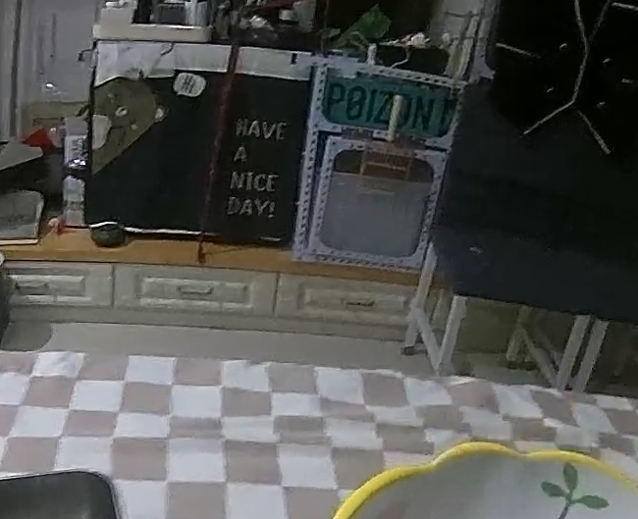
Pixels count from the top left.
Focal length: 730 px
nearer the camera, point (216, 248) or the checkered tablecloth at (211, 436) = the checkered tablecloth at (211, 436)
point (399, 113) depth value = 2.02 metres
